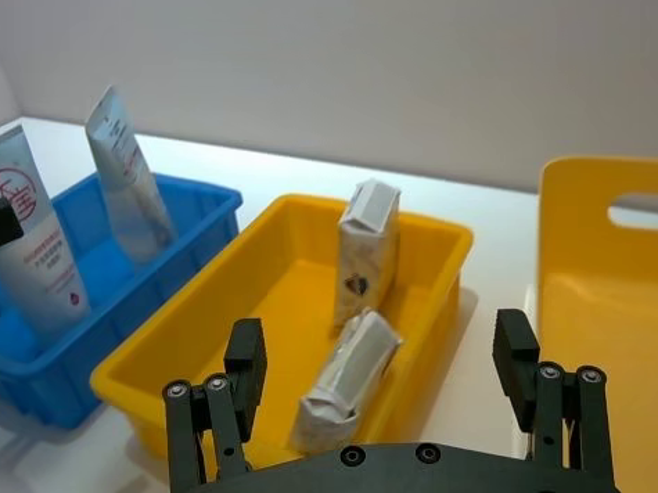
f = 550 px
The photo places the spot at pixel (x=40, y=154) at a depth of 0.767 meters.
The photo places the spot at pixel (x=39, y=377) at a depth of 0.353 meters.
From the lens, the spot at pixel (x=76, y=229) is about 0.544 meters away.
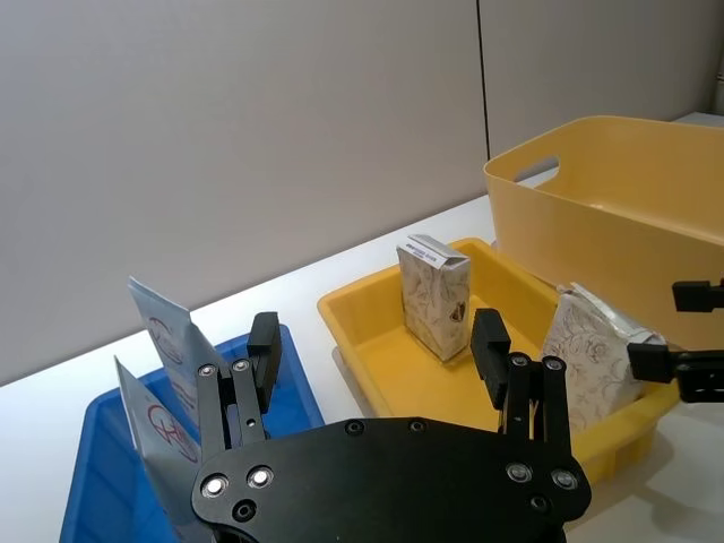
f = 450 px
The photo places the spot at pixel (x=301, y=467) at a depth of 0.111 meters.
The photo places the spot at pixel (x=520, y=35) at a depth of 0.588 meters.
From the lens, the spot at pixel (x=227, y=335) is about 0.528 meters away.
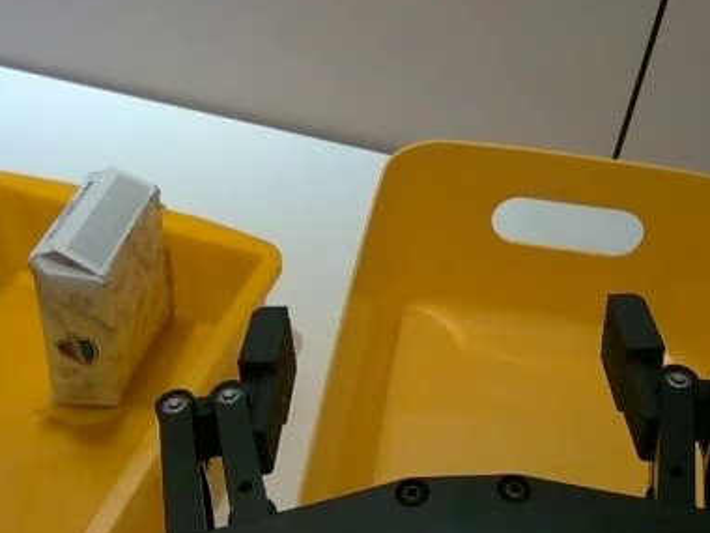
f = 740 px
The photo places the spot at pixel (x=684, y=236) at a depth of 0.381 meters.
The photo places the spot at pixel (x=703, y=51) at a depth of 0.415 meters.
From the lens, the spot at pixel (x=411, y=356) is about 0.417 meters away.
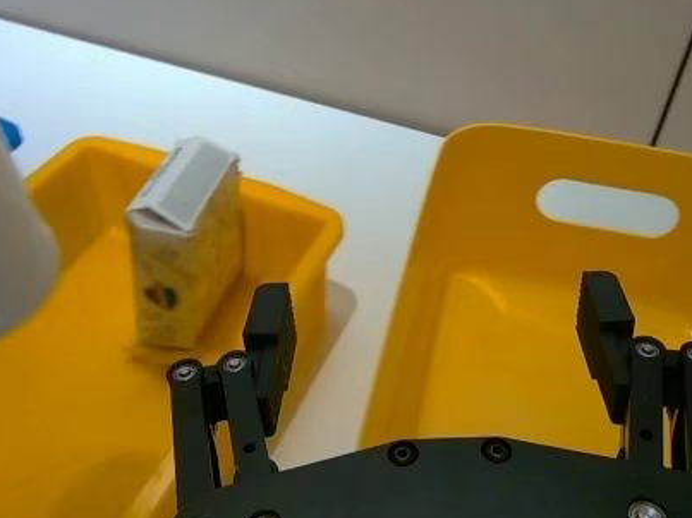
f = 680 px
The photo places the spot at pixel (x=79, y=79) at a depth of 0.583 meters.
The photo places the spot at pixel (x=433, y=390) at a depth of 0.385 meters.
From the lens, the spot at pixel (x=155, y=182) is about 0.331 meters away.
